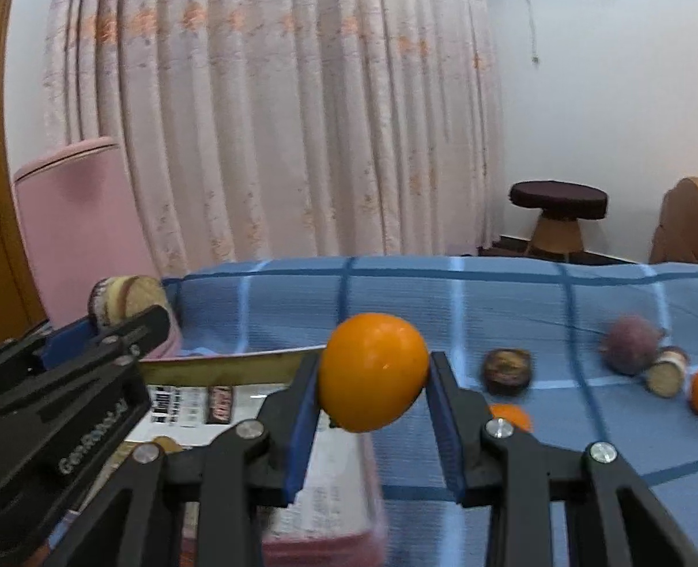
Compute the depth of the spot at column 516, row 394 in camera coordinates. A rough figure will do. 23 cm
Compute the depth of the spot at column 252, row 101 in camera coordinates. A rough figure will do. 102 cm
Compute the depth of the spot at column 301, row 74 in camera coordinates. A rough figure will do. 107 cm
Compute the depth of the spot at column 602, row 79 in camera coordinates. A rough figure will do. 155 cm
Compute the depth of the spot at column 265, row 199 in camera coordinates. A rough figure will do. 115 cm
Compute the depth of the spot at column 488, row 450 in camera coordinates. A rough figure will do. 7 cm
